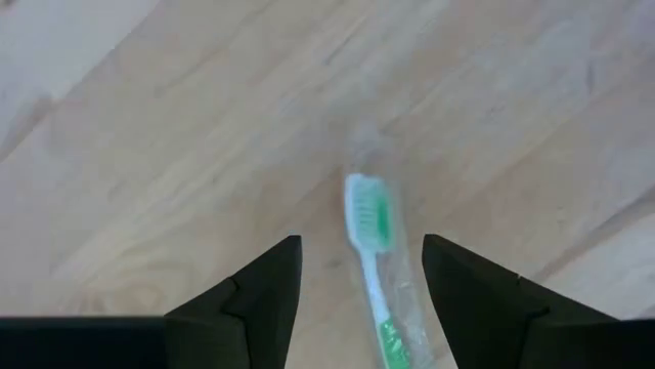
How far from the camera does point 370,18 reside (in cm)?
13.2

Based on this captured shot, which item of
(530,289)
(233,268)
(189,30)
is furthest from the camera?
(233,268)

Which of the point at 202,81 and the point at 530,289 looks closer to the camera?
the point at 530,289

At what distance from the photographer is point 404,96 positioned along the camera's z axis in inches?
5.44

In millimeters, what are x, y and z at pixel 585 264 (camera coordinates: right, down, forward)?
(121, 36, 155)

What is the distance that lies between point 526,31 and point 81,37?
0.594ft

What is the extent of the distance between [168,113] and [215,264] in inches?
2.76

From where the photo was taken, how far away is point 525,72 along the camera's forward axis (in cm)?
13.7

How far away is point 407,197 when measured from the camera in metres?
0.147

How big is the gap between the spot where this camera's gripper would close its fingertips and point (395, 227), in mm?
45

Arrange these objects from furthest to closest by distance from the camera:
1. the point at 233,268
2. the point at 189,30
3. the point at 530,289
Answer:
the point at 233,268 > the point at 189,30 > the point at 530,289

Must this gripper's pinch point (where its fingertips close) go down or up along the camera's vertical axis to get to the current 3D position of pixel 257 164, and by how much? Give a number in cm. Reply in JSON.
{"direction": "up", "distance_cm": 2.9}

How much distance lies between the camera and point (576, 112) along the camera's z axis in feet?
0.460

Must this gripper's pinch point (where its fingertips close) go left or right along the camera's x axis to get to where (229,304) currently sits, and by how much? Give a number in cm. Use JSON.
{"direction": "left", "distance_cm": 2.9}

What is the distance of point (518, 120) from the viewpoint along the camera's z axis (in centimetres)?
14.1

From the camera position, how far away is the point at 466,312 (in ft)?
0.258

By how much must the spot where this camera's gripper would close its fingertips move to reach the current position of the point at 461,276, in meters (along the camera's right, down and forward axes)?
(0.022, 0.002, -0.029)

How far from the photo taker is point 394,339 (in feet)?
0.529

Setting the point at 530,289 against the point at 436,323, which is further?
the point at 436,323

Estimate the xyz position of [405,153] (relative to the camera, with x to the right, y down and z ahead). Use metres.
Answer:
(0.032, -0.015, 0.143)

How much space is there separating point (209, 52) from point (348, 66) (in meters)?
0.057

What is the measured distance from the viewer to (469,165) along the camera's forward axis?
0.475 feet

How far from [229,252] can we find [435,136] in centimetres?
10.5

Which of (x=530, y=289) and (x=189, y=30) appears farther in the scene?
(x=189, y=30)

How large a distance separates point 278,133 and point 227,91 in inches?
1.07

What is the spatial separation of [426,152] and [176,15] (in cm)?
11.7

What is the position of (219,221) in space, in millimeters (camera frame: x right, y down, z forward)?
(-50, 15, 149)
